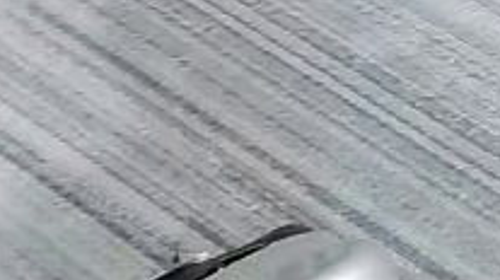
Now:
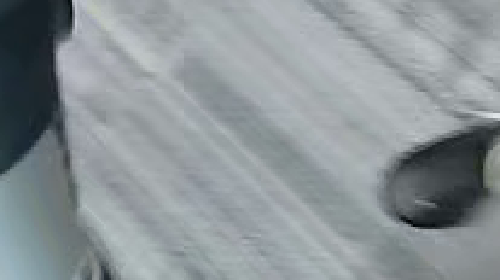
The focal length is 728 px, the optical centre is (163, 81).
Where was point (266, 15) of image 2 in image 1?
out of view
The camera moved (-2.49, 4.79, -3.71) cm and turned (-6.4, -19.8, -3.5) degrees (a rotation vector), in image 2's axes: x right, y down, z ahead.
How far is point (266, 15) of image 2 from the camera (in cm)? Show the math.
Same point in image 1: out of view, so can't triangulate
Depth ≈ 64.2 cm
